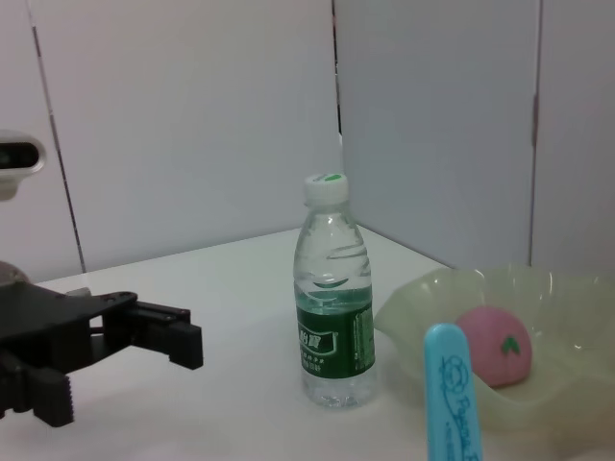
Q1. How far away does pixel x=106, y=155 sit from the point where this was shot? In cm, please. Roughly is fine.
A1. approximately 79 cm

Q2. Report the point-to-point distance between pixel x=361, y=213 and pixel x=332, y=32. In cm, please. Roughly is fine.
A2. approximately 27 cm

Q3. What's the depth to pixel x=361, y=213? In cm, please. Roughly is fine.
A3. approximately 91 cm

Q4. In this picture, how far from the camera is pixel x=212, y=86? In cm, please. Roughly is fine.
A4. approximately 82 cm

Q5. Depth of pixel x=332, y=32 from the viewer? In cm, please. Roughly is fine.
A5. approximately 87 cm

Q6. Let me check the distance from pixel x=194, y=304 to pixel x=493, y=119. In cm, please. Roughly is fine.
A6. approximately 38 cm

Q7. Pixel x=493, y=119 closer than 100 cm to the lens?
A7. yes

